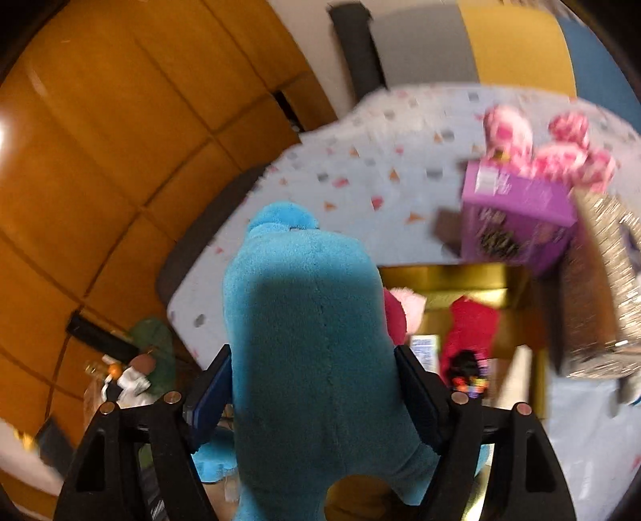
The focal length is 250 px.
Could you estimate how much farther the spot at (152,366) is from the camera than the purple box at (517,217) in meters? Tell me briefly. Depth-wise, the spot at (152,366) exceeds the purple box at (517,217) by 0.275 m.
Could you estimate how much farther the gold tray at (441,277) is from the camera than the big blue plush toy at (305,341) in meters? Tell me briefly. Depth-wise, the gold tray at (441,277) exceeds the big blue plush toy at (305,341) by 0.138 m.
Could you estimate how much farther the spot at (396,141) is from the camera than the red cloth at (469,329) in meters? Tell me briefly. Depth-wise, the spot at (396,141) exceeds the red cloth at (469,329) by 0.265 m.
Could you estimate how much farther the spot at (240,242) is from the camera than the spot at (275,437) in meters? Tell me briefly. Depth-wise, the spot at (240,242) exceeds the spot at (275,437) by 0.437 m.
